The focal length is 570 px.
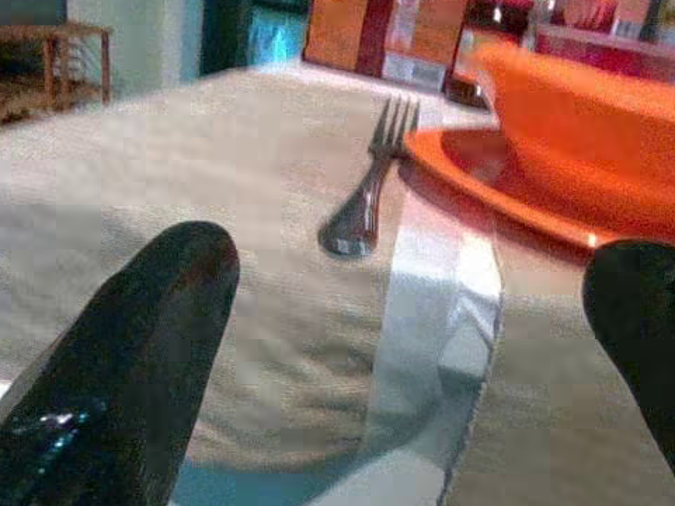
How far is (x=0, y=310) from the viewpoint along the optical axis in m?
0.223

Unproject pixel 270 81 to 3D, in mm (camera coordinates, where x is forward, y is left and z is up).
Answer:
(458, 54, 139)

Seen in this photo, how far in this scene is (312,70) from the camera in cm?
57.8

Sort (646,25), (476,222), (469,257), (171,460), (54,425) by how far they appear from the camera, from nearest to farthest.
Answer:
(54,425) < (171,460) < (469,257) < (476,222) < (646,25)

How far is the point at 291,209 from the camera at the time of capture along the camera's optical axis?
22.1 cm

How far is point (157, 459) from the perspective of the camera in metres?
0.073

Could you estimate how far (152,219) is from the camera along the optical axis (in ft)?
0.650

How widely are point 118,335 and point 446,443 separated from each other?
191 mm

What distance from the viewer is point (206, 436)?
0.222 meters

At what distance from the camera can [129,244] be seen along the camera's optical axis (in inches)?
7.87

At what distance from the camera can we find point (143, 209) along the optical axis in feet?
0.660

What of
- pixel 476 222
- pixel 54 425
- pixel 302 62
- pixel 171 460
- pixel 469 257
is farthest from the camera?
pixel 302 62

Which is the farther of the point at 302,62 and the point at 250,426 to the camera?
the point at 302,62

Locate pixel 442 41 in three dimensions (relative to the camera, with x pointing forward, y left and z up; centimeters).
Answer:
(56.2, -10.8, 21.7)

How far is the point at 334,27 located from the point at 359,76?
5.8 cm

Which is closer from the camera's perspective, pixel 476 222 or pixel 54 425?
pixel 54 425

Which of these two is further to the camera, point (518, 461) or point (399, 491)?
point (399, 491)

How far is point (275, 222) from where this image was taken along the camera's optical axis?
0.682 ft

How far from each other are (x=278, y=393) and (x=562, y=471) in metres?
0.111

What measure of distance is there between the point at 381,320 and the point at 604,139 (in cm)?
11.4

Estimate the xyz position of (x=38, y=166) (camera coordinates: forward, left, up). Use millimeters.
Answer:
(220, 113, 33)

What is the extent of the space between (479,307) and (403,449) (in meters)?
0.089

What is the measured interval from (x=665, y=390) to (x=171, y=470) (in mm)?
70
